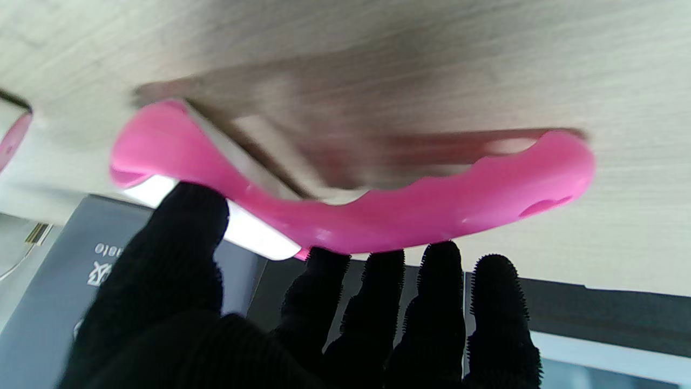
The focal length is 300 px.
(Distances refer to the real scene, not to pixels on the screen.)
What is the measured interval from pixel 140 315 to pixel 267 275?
0.426 meters

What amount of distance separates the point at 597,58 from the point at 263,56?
0.091 metres

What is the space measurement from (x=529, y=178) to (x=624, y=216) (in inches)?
3.96

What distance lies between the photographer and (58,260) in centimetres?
28.7

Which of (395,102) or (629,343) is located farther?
(629,343)

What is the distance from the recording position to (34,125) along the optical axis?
6.95 inches

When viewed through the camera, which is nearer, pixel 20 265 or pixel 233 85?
pixel 233 85

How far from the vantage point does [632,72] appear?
0.073 metres

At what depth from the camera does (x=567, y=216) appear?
0.501ft

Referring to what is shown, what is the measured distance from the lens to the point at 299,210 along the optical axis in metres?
0.105

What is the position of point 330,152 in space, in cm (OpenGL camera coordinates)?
(-0.3, 2.3, -13.9)

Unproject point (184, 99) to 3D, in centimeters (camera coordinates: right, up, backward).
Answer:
(-6.3, 4.3, -12.2)

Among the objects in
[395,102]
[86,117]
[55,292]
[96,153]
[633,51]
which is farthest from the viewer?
[55,292]

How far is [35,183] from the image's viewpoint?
327 mm

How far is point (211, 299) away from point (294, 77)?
0.239 ft

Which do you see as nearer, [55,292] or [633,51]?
[633,51]

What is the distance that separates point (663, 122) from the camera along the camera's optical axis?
85 mm

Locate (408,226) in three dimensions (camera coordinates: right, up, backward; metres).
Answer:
(0.023, -0.008, -0.094)

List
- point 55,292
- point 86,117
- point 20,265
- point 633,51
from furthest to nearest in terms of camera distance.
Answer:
point 20,265, point 55,292, point 86,117, point 633,51

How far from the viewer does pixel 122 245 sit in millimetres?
299

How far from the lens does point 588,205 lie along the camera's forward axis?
0.138 metres

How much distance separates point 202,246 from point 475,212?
0.077 m

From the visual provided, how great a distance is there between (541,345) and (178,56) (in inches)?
17.25
